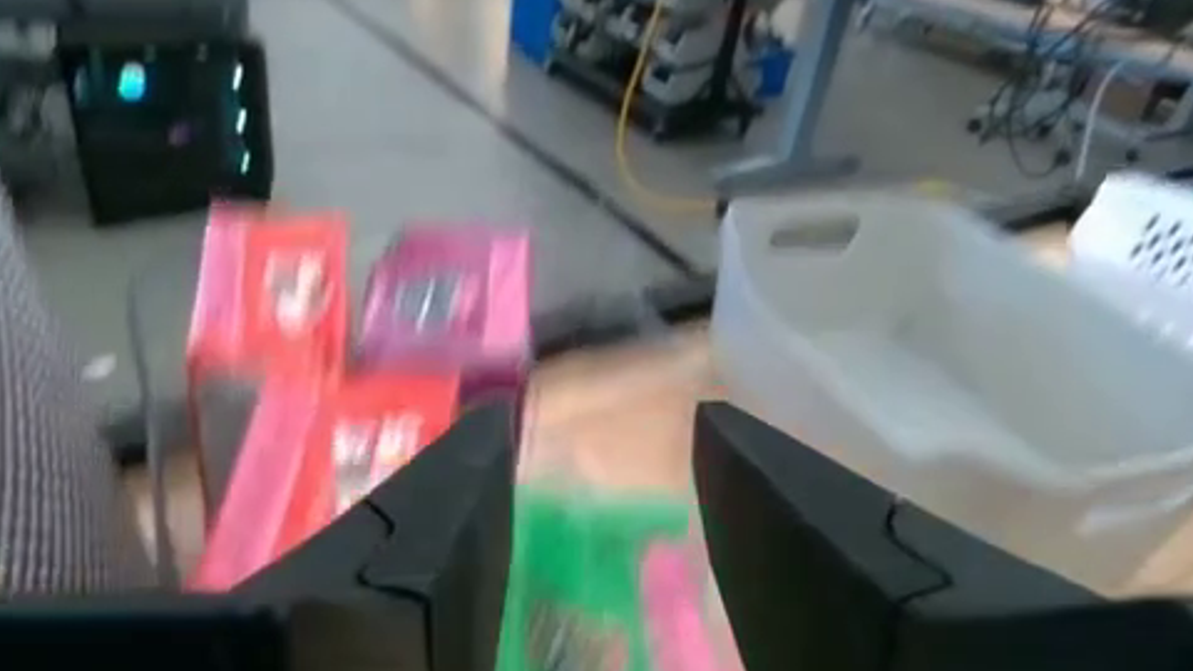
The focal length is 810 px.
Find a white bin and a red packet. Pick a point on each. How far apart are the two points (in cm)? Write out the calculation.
White bin: pixel (930, 356), depth ≈ 43.1 cm
Red packet: pixel (272, 272), depth ≈ 22.0 cm
Offset in the image plane ≈ 28.7 cm
Depth offset = 43.1 - 22.0 = 21.1 cm
Total distance = sqrt(offset in the image plane^2 + depth offset^2) = sqrt(28.7^2 + 21.1^2) = 35.6 cm
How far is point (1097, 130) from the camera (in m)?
3.430
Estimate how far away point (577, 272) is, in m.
2.223
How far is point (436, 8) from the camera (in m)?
4.405
